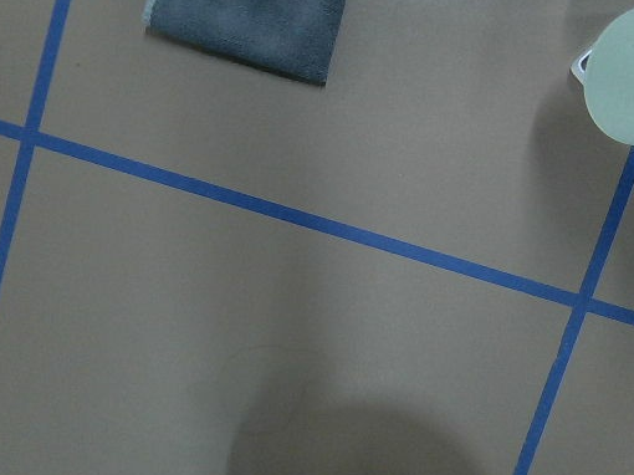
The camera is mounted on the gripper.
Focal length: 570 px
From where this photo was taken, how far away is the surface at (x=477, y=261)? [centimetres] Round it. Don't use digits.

Thirty-nine centimetres.

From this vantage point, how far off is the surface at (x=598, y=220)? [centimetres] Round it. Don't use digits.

Thirty-eight centimetres.

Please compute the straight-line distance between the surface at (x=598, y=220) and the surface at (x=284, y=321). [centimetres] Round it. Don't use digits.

Twenty-three centimetres.

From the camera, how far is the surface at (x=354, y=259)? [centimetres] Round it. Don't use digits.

Forty centimetres.

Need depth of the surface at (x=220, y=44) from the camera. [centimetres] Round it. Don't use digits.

Thirty-seven centimetres.

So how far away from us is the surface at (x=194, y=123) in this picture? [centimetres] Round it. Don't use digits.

Thirty-nine centimetres.

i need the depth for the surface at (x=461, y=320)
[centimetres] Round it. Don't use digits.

Forty centimetres.

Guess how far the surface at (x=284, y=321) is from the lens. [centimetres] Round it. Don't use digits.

Forty-one centimetres.

